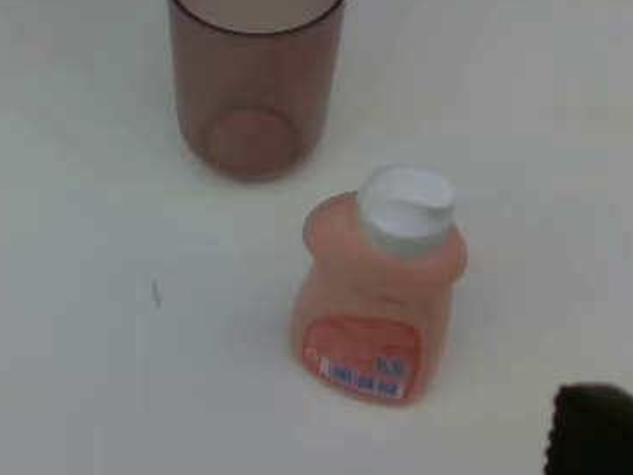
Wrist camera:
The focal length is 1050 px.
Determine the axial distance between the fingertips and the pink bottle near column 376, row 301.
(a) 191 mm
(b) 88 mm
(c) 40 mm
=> a
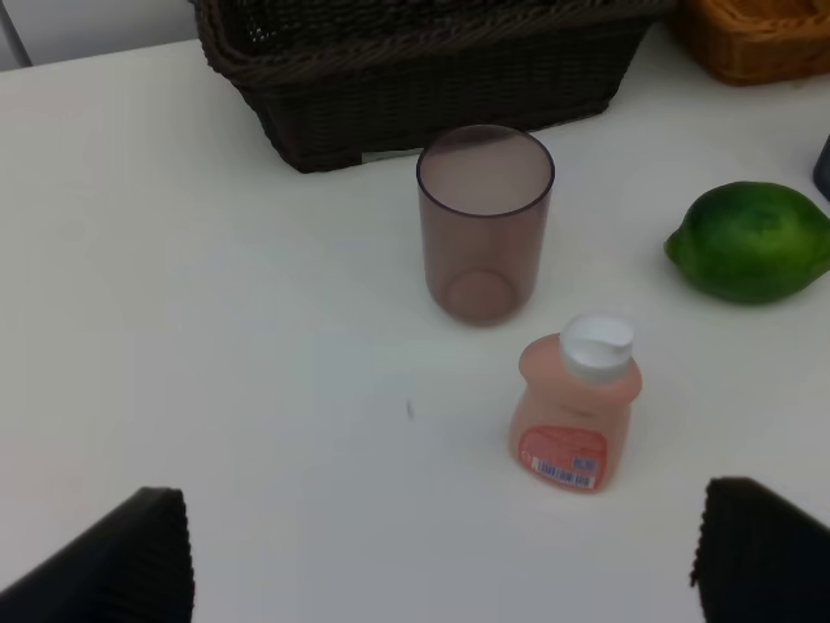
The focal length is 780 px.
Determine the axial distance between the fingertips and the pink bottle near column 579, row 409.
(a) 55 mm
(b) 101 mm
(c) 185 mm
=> c
